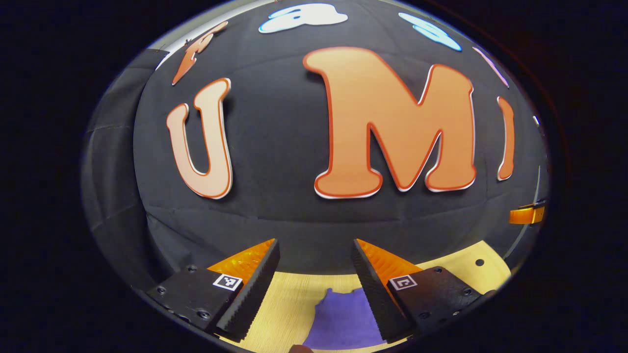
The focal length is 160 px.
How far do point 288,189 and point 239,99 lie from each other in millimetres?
240

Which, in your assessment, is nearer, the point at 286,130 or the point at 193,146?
the point at 286,130

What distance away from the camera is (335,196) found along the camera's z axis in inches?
11.35

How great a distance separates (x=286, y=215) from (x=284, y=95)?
10.98 inches

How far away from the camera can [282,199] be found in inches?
12.55

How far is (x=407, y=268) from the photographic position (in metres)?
0.08

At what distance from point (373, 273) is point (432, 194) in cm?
26.4

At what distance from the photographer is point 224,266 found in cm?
8.1

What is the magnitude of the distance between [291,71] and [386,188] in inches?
12.10

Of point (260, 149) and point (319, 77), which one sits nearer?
point (319, 77)

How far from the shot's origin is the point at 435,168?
0.23m

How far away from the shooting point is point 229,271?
76mm

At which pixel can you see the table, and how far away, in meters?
[294,293], 0.422 meters

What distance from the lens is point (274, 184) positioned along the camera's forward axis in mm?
309

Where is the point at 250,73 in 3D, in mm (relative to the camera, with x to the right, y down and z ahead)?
(-131, -251, 235)

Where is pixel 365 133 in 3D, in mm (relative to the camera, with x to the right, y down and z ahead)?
(84, -88, 239)

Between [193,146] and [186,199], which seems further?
[186,199]

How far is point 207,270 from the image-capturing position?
0.213 ft
